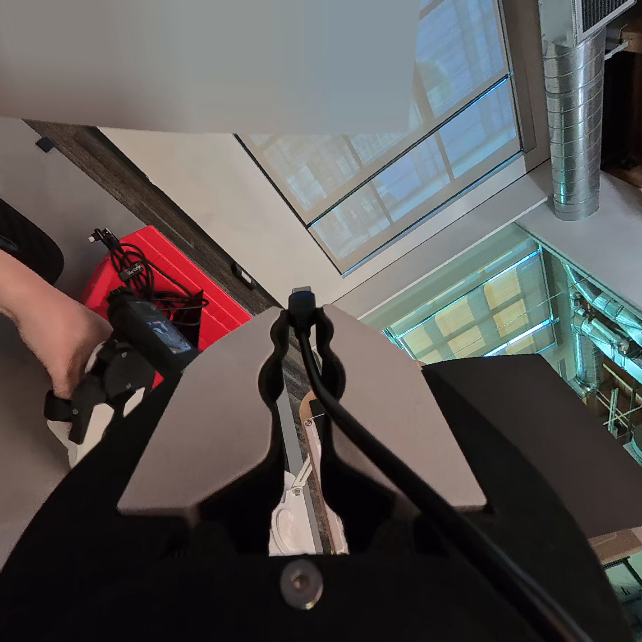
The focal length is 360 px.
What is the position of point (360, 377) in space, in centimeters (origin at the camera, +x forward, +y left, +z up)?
(9.4, -1.0, -1.5)

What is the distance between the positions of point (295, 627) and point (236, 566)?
1.1 cm

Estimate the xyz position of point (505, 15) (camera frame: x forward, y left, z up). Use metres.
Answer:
(2.711, -1.302, 2.165)

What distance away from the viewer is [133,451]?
0.071 m

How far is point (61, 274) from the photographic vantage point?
19.10 inches

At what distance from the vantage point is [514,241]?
12.035 feet

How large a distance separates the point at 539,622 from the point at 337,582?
27 mm

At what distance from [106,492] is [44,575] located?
0.014 meters

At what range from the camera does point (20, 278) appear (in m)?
0.306

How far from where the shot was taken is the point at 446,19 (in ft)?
8.852

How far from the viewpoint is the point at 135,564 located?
54mm

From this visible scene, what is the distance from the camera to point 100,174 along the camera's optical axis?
7.314 feet

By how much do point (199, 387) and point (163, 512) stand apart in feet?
0.107

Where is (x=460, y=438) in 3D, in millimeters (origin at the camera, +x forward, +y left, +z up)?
(77, -29, -25)

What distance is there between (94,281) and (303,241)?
308.5 centimetres

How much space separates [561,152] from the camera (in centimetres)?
285.3

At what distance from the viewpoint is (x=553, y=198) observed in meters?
3.460

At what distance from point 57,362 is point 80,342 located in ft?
0.081
